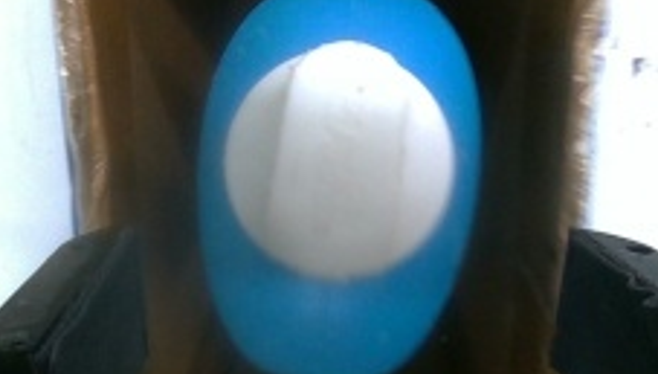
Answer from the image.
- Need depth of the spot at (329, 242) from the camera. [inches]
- 3.7 inches
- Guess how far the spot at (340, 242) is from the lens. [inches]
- 3.7 inches
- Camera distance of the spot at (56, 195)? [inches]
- 11.5 inches
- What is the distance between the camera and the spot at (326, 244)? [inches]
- 3.7 inches
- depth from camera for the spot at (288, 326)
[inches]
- 4.7 inches
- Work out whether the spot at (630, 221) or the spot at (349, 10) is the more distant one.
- The spot at (630, 221)
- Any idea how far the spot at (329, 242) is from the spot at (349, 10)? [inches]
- 1.8 inches
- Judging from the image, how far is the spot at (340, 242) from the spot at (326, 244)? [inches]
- 0.1 inches
